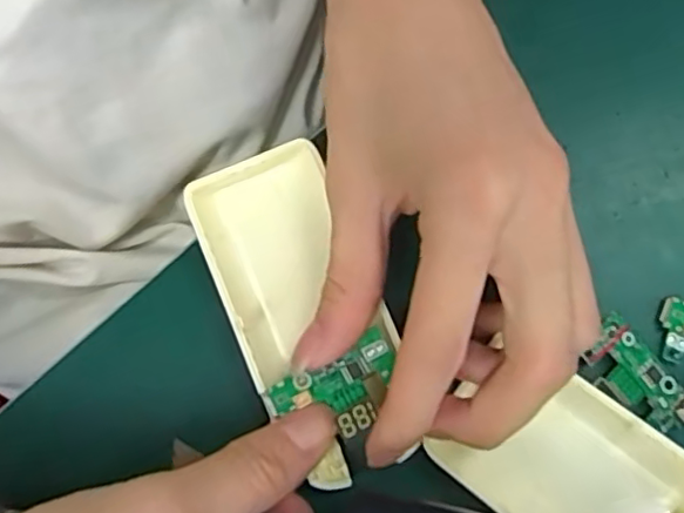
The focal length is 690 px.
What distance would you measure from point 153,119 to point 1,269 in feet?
0.336

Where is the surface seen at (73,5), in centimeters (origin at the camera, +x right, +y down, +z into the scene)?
(-11.6, -11.0, 31.0)

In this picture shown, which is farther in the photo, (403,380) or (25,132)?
(25,132)

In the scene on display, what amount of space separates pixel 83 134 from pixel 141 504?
8.18 inches

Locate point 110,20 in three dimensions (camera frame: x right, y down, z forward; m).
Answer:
(-0.103, -0.106, 0.318)

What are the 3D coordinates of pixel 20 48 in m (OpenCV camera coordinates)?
(-0.135, -0.089, 0.304)

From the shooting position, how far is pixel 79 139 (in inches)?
12.60

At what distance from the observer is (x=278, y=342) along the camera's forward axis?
0.224 meters

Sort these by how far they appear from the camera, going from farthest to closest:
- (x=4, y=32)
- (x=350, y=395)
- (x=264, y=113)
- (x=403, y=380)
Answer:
1. (x=264, y=113)
2. (x=4, y=32)
3. (x=350, y=395)
4. (x=403, y=380)

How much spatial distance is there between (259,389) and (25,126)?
0.583ft

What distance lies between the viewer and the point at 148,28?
327 mm

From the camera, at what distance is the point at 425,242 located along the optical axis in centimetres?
17.5

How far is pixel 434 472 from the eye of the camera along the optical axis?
0.674 feet

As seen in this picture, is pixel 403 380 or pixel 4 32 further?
pixel 4 32

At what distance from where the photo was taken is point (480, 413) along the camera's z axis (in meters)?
0.187

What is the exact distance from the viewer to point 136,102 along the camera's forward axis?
329mm

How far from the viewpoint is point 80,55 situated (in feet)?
1.036

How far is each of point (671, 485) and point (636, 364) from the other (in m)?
0.037

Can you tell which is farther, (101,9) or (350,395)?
(101,9)

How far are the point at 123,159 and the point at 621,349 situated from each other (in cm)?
23.3

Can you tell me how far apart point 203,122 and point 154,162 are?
3.1 cm

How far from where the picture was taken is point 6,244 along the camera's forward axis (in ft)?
1.139

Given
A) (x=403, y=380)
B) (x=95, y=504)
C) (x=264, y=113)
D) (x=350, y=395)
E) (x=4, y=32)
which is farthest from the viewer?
(x=264, y=113)
